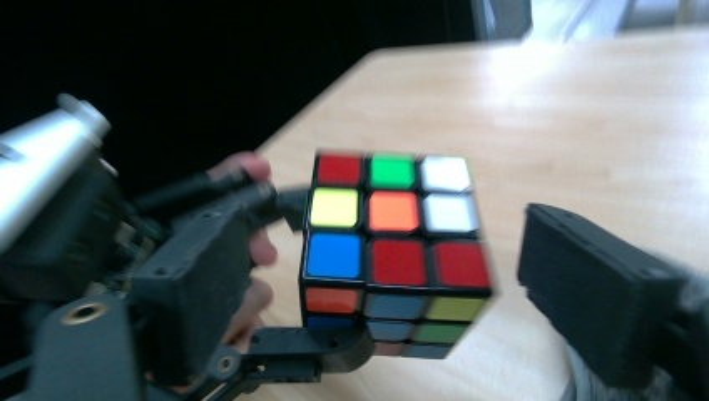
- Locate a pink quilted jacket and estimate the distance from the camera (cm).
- I can't answer that: there isn't a pink quilted jacket in the photo.
- Point to the cube, then give the depth in cm.
- (390, 251), 10.6 centimetres
